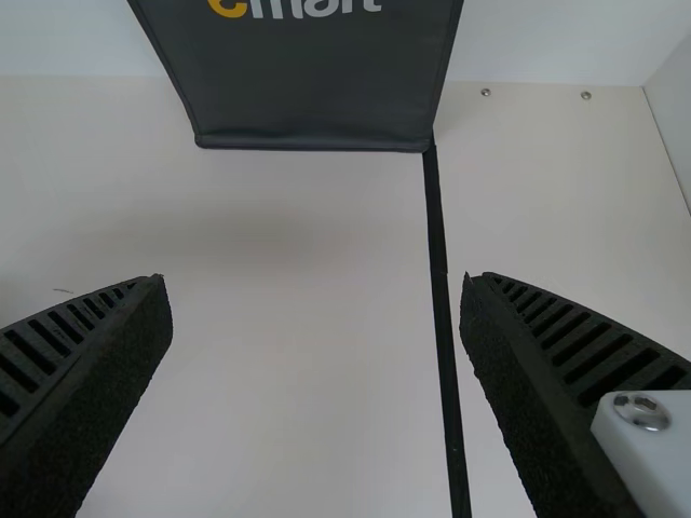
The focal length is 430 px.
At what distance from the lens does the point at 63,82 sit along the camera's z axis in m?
0.585

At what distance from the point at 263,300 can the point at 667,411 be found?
41.8 centimetres

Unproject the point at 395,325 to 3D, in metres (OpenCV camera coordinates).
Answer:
(0.052, 0.070, 0.446)

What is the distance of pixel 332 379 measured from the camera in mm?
422

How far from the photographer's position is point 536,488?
0.074 meters

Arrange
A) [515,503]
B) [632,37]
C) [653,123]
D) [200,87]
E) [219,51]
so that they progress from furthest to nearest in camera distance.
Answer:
[653,123], [632,37], [200,87], [219,51], [515,503]

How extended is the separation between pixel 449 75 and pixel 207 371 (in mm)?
492

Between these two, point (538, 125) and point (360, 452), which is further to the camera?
point (538, 125)

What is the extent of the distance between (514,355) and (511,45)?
22.64 inches

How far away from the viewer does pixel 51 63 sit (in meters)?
0.572

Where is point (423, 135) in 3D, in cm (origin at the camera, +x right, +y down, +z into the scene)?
(9.6, -15.2, 52.5)

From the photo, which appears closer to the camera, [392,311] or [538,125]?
[392,311]

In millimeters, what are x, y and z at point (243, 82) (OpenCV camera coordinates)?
(-110, -187, 449)

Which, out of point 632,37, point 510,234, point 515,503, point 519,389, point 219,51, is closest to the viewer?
point 519,389

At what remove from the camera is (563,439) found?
65 millimetres

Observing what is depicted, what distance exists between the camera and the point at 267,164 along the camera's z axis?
530 mm

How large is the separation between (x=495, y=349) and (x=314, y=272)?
0.383 meters

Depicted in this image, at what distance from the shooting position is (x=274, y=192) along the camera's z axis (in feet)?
1.683

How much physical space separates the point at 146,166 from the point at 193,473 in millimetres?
360

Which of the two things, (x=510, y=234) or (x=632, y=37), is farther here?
(x=632, y=37)

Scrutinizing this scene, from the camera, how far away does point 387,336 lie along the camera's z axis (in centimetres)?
44.1

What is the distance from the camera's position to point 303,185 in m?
0.518

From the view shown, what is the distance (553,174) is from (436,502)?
40.0 centimetres
